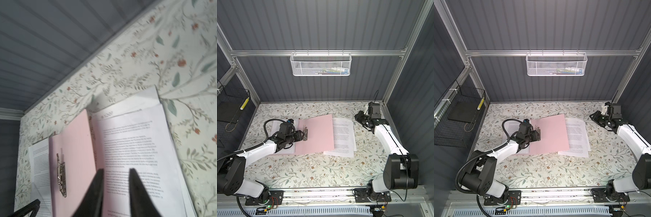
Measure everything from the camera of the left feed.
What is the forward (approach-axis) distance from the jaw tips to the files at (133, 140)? 0.163 m along the approach axis.
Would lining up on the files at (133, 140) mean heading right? yes
